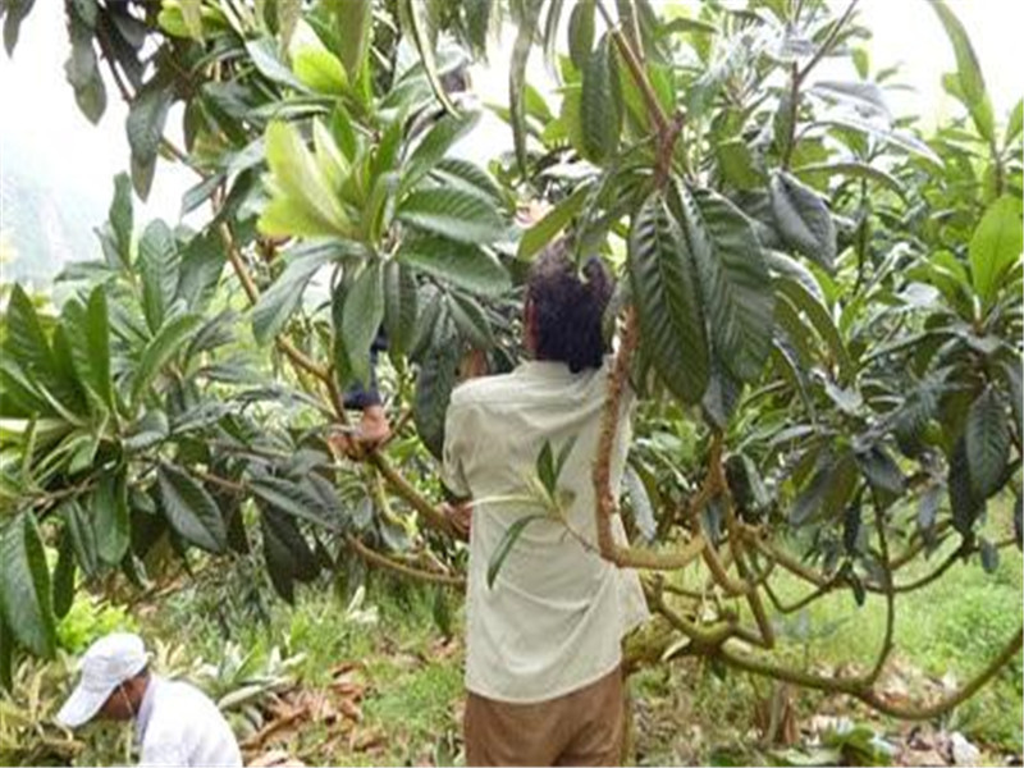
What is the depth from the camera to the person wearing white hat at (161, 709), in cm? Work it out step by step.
Opposite edges: (79, 675), (242, 758)
Physical span across the line of sight ≈ 31.7 cm
Span in pixels = √((242 - 79)² + (758 - 675)²) = 183 px
Focal length ≈ 1150 px
Distance from the camera = focal length × physical span / span in pixels = 1150 × 31.7 / 183 = 199.2 cm
